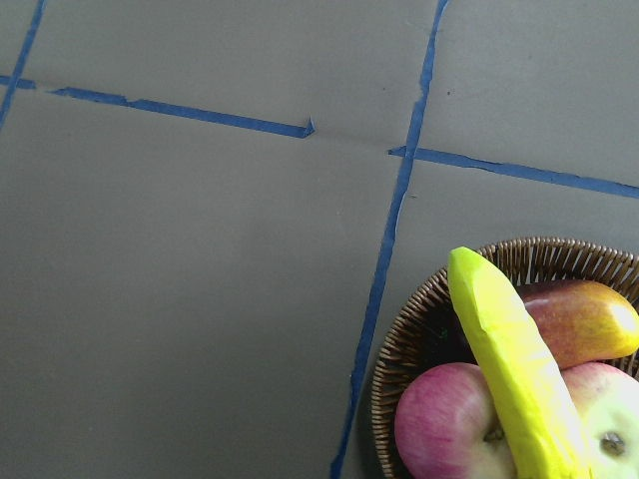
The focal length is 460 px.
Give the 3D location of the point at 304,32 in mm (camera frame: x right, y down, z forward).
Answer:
(-15, -189, 424)

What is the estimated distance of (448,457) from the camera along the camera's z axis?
0.262 m

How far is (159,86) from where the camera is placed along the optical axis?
1.428ft

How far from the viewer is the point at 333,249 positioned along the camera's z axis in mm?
384

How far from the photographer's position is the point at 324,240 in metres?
0.387

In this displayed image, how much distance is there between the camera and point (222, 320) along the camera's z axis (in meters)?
0.387

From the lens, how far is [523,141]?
0.378 m

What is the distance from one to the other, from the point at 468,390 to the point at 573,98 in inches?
10.24

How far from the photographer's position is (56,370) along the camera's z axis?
400 mm

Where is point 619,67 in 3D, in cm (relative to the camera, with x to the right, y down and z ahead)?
(24.6, -14.0, 37.8)

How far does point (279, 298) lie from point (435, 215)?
0.480ft

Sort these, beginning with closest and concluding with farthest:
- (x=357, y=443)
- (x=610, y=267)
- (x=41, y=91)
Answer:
(x=610, y=267) < (x=357, y=443) < (x=41, y=91)

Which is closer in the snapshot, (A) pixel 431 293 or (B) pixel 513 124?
(A) pixel 431 293

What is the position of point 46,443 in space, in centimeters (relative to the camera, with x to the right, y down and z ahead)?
(-23.3, 17.5, 39.0)

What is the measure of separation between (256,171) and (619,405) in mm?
311

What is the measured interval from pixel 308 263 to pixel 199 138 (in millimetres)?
154

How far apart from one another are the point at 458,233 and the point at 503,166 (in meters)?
0.067

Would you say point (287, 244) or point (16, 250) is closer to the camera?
point (287, 244)

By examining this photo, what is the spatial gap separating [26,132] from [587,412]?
1.700 feet

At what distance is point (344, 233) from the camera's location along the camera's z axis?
0.385m

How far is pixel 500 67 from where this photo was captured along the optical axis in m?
0.392

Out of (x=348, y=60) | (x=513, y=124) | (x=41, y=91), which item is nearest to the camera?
(x=513, y=124)

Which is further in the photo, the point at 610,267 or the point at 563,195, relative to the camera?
the point at 563,195
